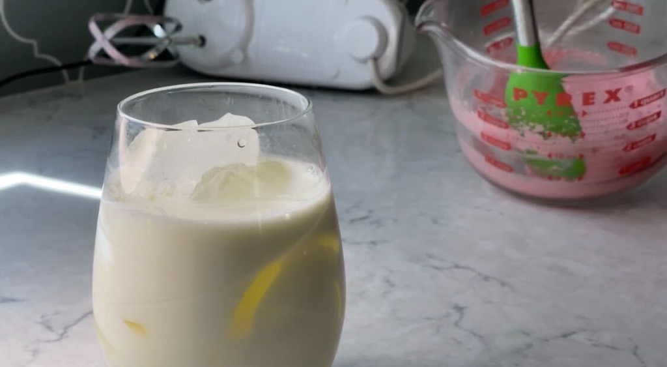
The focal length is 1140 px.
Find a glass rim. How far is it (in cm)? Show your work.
Position in the image: (212, 85)
Endpoints: (116, 107), (312, 103)
Apparent size = √((312 - 116)² + (107 - 103)²) = 196 px
Physical size ≈ 6.6 cm
Distance from the camera = focal length · physical size / apparent size = 1140 · 6.6 / 196 = 38.4 cm
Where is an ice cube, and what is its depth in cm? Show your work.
Position in the image: (243, 182)
Endpoints: (193, 191), (292, 176)
Apparent size = √((292 - 193)² + (191 - 176)²) = 100 px
Physical size ≈ 3.1 cm
Distance from the camera = focal length · physical size / apparent size = 1140 · 3.1 / 100 = 35.3 cm
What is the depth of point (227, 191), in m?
0.353
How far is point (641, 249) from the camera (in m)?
0.525
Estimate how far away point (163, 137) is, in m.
0.352
